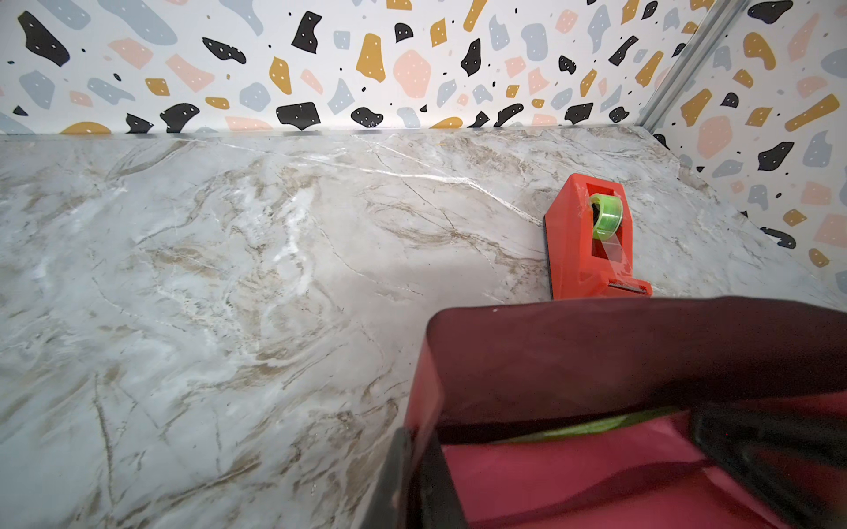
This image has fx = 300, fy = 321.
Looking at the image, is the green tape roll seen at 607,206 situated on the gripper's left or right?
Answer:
Right, judging by the image.
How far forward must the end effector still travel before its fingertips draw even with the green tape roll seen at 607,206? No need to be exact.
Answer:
Approx. 0.22 meters.
